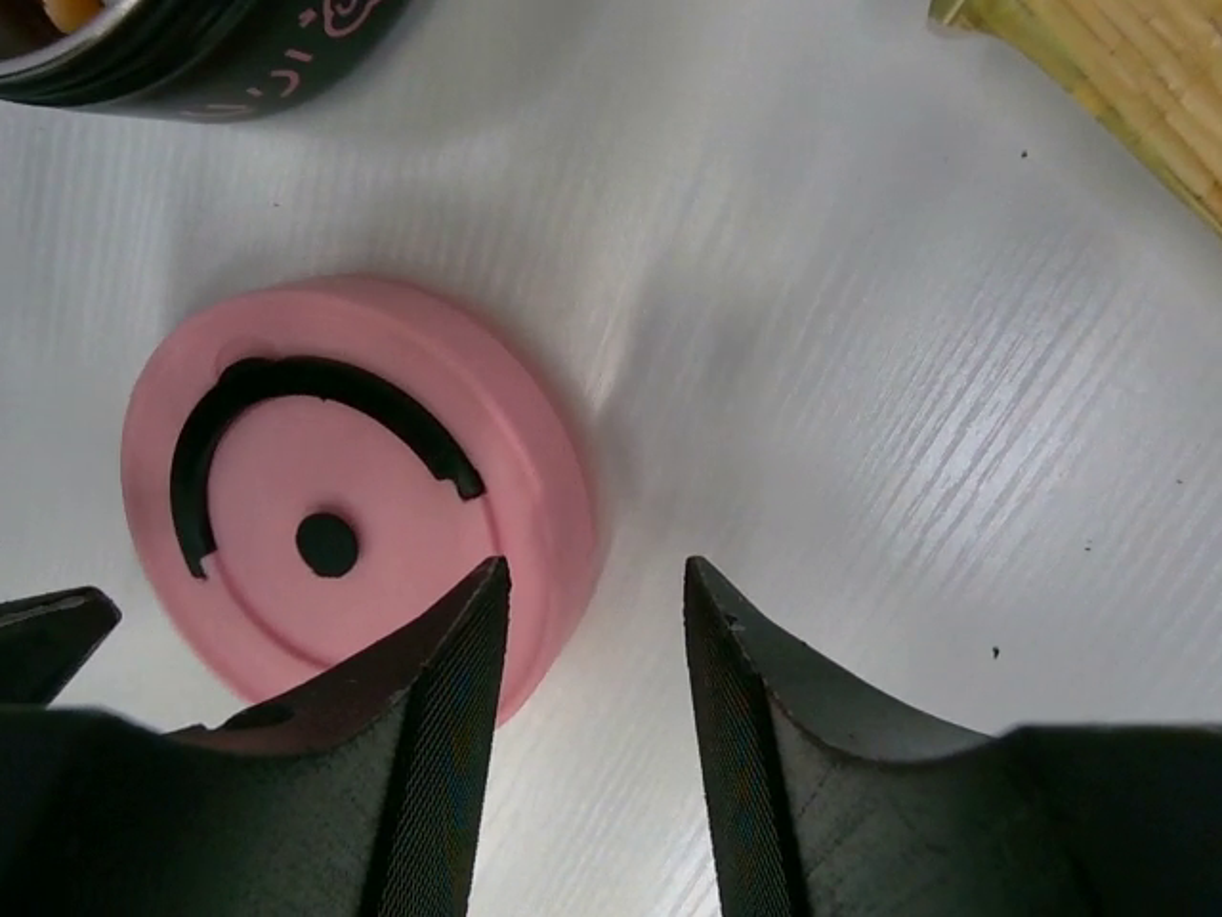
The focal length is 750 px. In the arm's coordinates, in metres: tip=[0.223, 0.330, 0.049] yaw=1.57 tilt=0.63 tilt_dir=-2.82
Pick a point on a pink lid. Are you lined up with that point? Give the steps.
Pink lid: at (375, 449)
Where the gripper would land if it went straight down: (627, 508)
Error right in the picture ≈ -0.055 m
Error up in the picture ≈ 0.016 m
Picture right, in the arm's axes = (cos(yaw), sin(yaw)) = (cos(1.57), sin(1.57)) = (0.001, 1.000)
Picture up, in the arm's axes = (-sin(yaw), cos(yaw)) = (-1.000, 0.001)
Move = error right · picture right + error up · picture up = -0.055 · (0.001, 1.000) + 0.016 · (-1.000, 0.001) = (-0.016, -0.055) m
Goal = tip + move = (0.223, 0.330) + (-0.016, -0.055) = (0.207, 0.275) m
Length of the move = √((-0.016)² + (-0.055)²) = 0.057 m
Lined up (within 0.02 m)? 0.057 ≥ 0.02, so no
